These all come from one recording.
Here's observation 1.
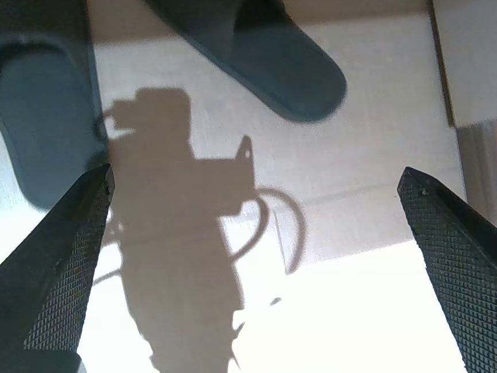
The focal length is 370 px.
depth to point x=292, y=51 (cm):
35.8
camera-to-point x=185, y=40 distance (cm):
33.4
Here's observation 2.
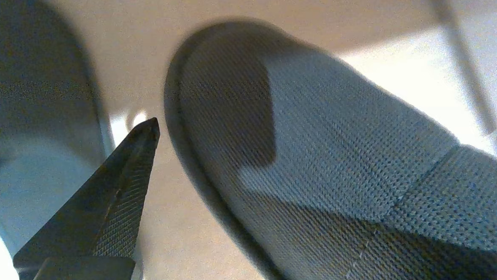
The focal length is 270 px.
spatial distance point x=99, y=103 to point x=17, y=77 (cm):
5.4
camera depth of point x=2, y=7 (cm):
18.0
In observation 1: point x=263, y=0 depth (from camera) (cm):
35.1
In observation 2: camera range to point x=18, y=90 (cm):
17.9
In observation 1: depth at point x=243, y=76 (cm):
34.5
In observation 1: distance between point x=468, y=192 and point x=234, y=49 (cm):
30.4
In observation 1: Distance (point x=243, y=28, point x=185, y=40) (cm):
5.6
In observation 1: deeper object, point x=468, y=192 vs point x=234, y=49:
point x=468, y=192
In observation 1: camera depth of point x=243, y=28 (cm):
34.5
